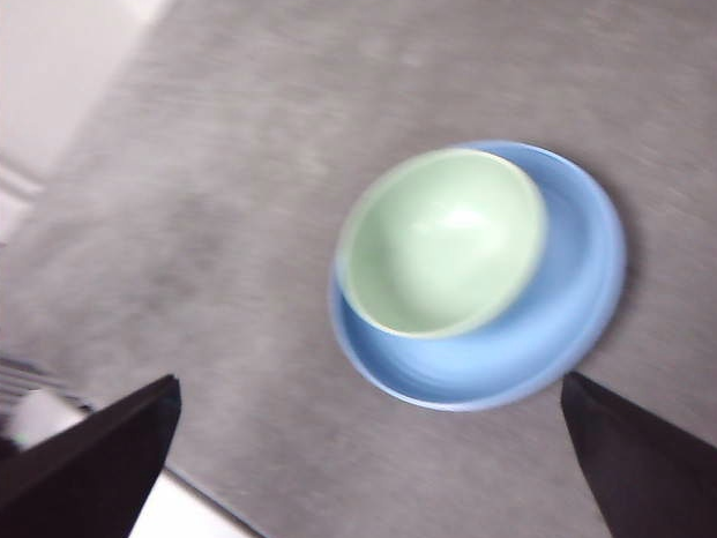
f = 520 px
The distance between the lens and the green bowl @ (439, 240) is 0.393 m.
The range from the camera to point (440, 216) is 0.392 m.
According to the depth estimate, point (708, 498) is 0.075 m from the camera.
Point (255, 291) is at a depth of 0.469 m.
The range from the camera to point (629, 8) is 0.403 m.
